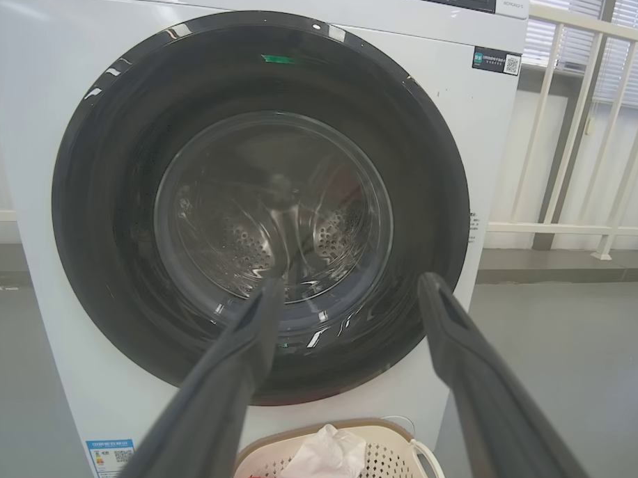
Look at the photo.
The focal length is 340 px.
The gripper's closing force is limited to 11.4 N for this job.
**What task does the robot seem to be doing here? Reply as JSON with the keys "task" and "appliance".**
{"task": "doing laundry", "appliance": "front-loading washing machine"}

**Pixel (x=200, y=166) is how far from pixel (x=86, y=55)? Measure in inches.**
6.1 in

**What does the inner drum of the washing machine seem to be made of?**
Shiny perforated metal

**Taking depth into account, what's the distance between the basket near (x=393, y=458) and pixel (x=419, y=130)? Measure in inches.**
20.9 in

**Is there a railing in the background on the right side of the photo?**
Yes, a white railing stands in the background on the right.

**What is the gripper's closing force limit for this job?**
The closing force limit is 11.4 N.

